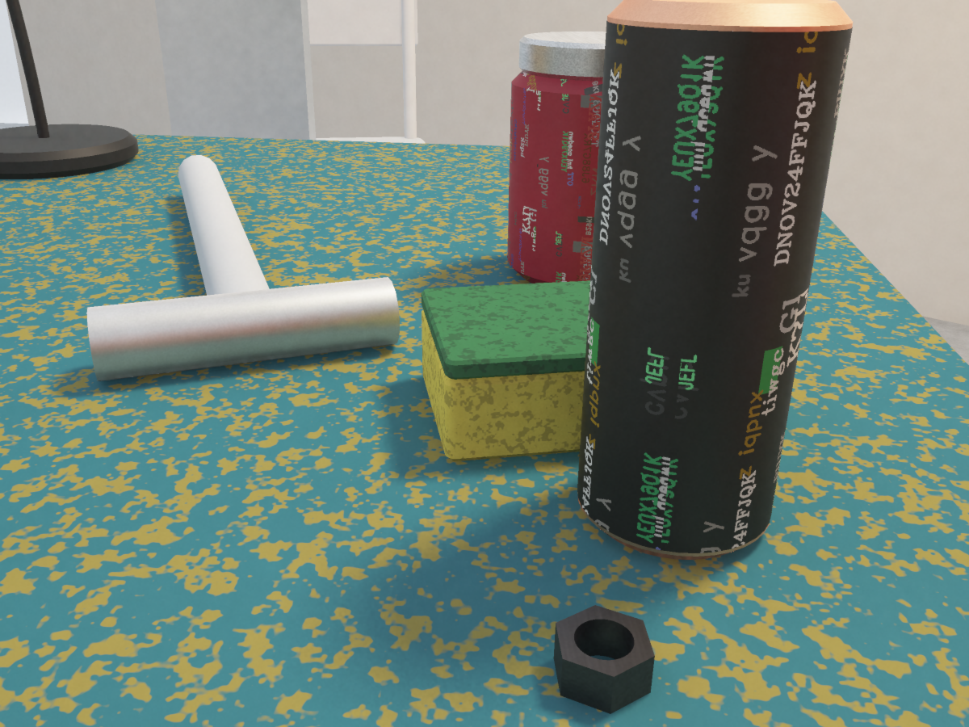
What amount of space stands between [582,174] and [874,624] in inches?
9.24

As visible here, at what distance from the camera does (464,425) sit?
27.3 centimetres

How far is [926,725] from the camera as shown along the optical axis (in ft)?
0.61

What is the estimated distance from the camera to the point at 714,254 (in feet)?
0.65

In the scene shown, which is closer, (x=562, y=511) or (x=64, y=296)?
(x=562, y=511)

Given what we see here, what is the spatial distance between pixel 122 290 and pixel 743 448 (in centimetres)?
30.9

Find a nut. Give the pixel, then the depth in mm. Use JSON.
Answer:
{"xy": [598, 675], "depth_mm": 184}

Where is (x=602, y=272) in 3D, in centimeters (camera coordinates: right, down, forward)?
(2.8, -2.2, 21.8)

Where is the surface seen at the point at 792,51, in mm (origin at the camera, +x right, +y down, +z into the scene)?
(62, -62, 181)

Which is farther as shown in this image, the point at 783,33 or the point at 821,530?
the point at 821,530

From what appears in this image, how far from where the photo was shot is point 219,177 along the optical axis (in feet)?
1.77

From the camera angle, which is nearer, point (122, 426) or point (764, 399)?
point (764, 399)

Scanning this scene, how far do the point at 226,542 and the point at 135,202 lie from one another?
39.0 cm

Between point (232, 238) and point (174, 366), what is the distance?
98mm

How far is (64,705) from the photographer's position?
7.36 inches

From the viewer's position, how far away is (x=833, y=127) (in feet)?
0.65

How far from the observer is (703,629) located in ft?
0.69

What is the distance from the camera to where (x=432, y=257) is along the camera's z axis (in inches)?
18.52
